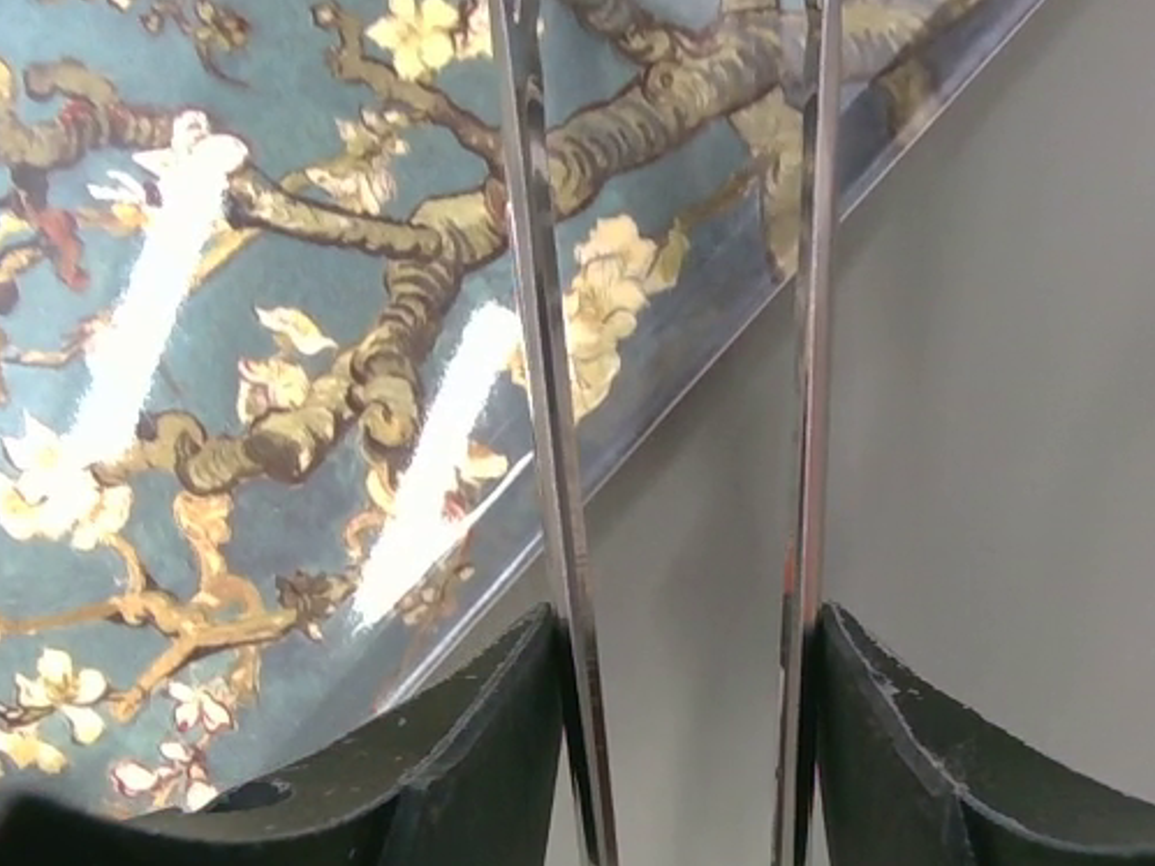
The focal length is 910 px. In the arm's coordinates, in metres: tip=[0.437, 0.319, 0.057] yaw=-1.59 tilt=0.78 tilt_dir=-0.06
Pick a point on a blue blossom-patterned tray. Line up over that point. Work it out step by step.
Blue blossom-patterned tray: at (255, 496)
Going straight down, the gripper lands at: (683, 584)
Gap right in the picture ≈ -0.082 m
Gap up in the picture ≈ 0.017 m
Picture right, in the arm's axes = (cos(yaw), sin(yaw)) = (cos(-1.59), sin(-1.59)) = (-0.019, -1.000)
Picture up, in the arm's axes = (-sin(yaw), cos(yaw)) = (1.000, -0.019)
Move = gap right · picture right + gap up · picture up = -0.082 · (-0.019, -1.000) + 0.017 · (1.000, -0.019) = (0.019, 0.082) m
Goal = tip + move = (0.437, 0.319) + (0.019, 0.082) = (0.456, 0.401) m
Length of the move = √(0.019² + 0.082²) = 0.084 m
Lined up to begin with (within 0.02 m)? 0.084 ≥ 0.02, so no
